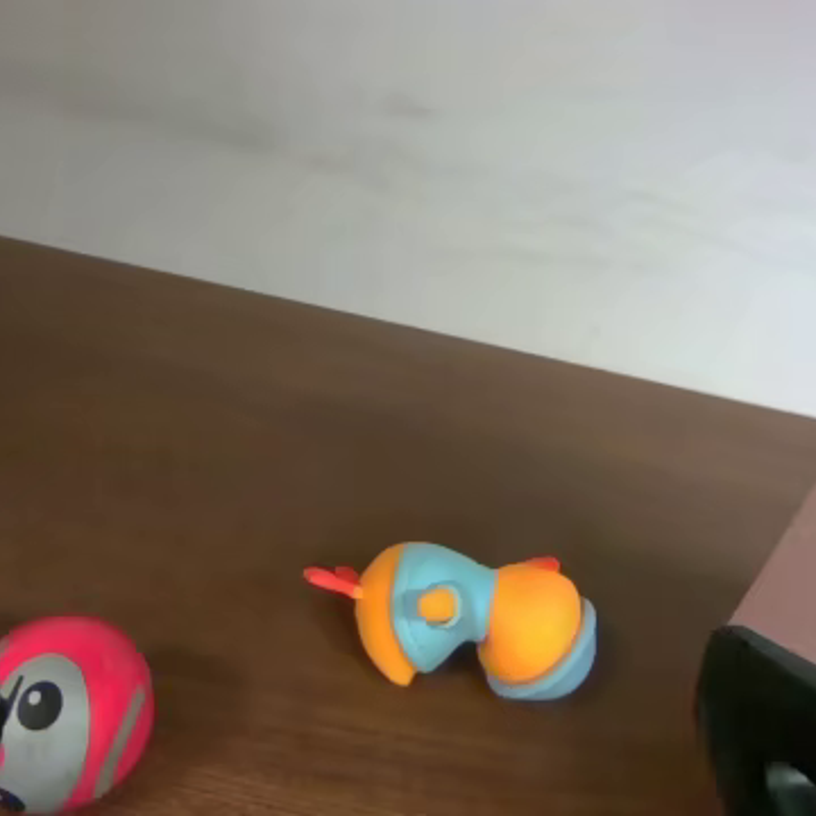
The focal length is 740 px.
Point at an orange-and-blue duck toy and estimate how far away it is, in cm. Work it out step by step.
Pixel: (436, 601)
Opposite edges: (357, 607), (594, 635)
Size in pixels = √((594 - 357)² + (635 - 607)²) = 239 px
True size ≈ 9.6 cm
Depth = focal length · true size / size in pixels = 740 · 9.6 / 239 = 29.7 cm
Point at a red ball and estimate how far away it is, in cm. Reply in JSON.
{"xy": [69, 667], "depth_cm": 21.7}
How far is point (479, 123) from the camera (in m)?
0.54
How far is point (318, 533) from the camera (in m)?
0.38
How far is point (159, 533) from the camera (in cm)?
35.7
